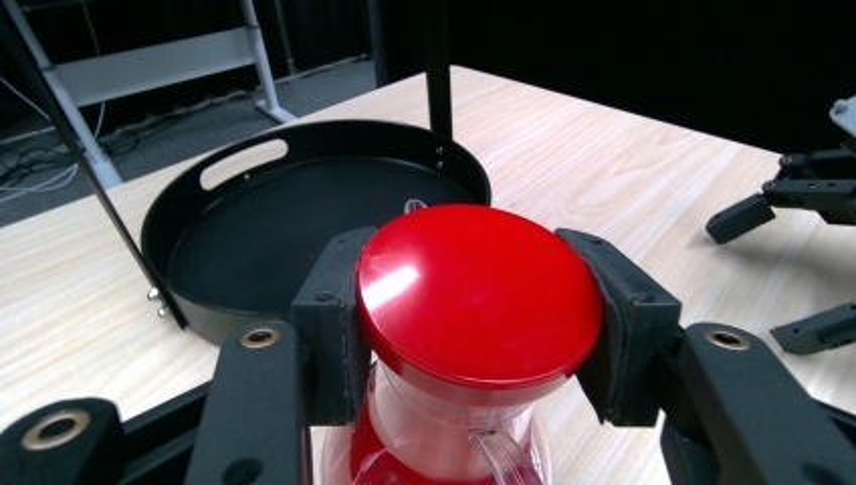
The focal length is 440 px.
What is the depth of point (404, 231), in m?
0.093
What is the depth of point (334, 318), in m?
0.073
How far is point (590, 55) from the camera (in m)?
0.975
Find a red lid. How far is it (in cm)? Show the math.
Position in the image: (479, 294)
Edge pixels: (358, 296), (600, 308)
Span in pixels = √((600 - 358)² + (308 - 296)²) = 242 px
True span ≈ 4.4 cm
Depth = focal length × true span / span in pixels = 440 × 4.4 / 242 = 8.0 cm
